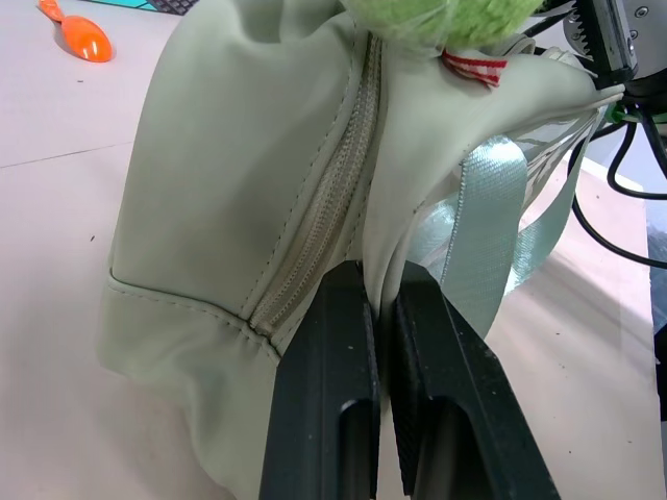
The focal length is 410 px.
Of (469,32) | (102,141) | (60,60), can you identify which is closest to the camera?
(469,32)

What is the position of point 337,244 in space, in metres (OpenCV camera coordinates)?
(0.001, -0.002, 0.098)

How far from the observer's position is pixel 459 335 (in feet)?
0.217

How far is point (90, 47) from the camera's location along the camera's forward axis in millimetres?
372

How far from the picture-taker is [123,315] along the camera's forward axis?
0.417 feet

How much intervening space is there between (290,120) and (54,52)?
397 millimetres

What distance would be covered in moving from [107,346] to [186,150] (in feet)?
0.267

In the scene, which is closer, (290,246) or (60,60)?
(290,246)

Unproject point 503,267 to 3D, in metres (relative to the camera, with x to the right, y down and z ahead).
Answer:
(0.047, 0.005, 0.112)

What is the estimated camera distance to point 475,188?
0.298ft

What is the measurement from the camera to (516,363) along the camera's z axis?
0.825 feet

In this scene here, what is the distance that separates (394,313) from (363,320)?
0.012 meters

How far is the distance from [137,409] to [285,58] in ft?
0.458

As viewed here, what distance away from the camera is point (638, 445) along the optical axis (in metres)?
0.230

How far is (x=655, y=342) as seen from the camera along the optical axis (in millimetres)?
321

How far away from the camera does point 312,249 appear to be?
0.100 metres

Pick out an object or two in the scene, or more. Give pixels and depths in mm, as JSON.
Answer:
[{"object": "zipper", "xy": [324, 199], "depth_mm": 96}]

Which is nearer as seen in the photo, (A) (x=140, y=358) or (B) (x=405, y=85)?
(B) (x=405, y=85)
